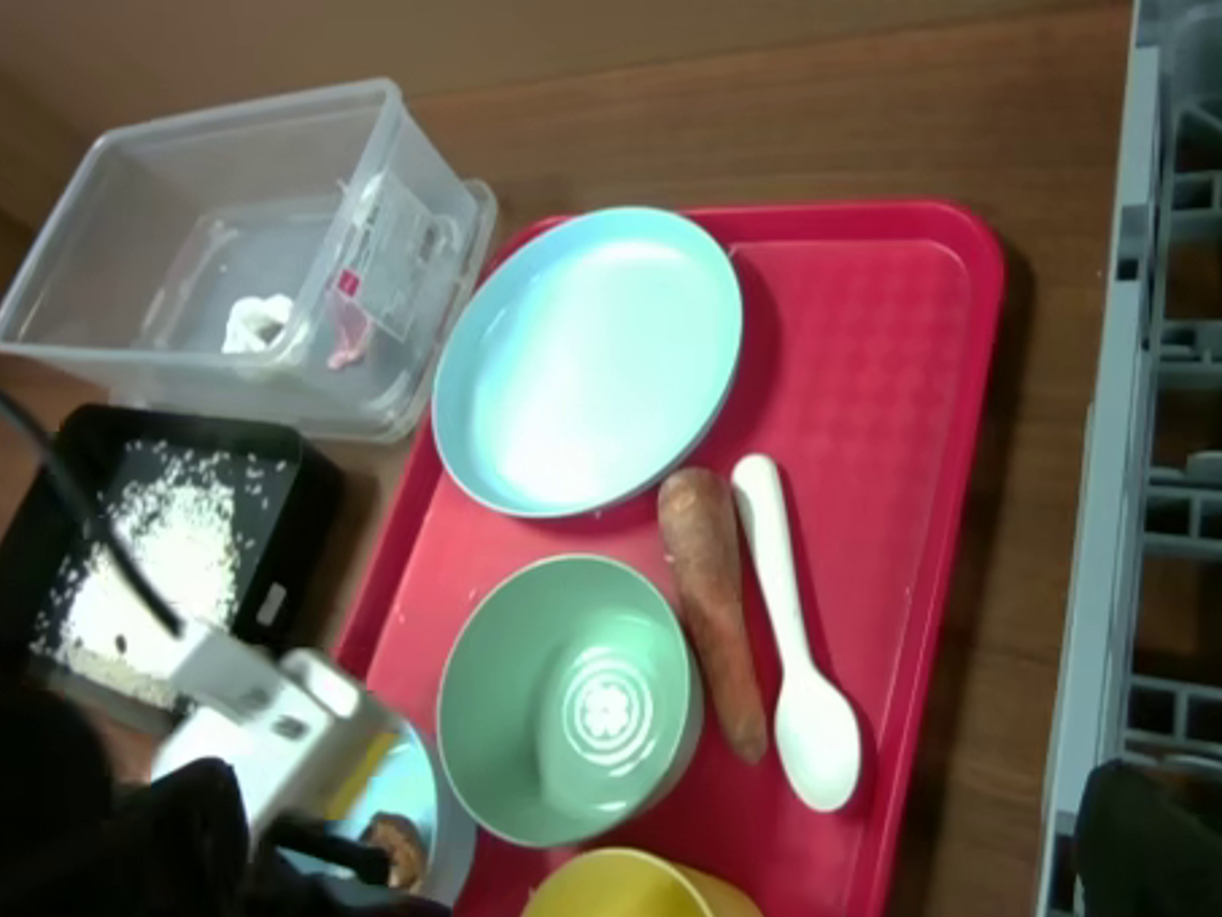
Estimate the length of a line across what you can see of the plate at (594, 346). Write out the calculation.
True size ≈ 18.4 cm
Edges: (464, 488), (712, 240)
Size in the image = √((712 − 464)² + (488 − 240)²) = 351 px
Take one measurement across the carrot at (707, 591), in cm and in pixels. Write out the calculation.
True size ≈ 12.0 cm
Edges: (689, 467), (731, 747)
Size in the image = √((731 − 689)² + (747 − 467)²) = 283 px
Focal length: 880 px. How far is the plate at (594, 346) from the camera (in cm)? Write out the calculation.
Depth = focal length × true size ÷ size in the image = 880 × 18.4 ÷ 351 = 46.1 cm
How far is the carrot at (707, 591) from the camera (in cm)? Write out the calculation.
Depth = focal length × true size ÷ size in the image = 880 × 12.0 ÷ 283 = 37.3 cm
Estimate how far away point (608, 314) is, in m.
0.487
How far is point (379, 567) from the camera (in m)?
0.476
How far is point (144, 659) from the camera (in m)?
0.543
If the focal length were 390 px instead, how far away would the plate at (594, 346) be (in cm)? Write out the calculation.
Depth = focal length × true size ÷ size in the image = 390 × 18.4 ÷ 351 = 20.4 cm
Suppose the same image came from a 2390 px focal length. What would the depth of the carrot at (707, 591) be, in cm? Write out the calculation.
Depth = focal length × true size ÷ size in the image = 2390 × 12.0 ÷ 283 = 101.3 cm
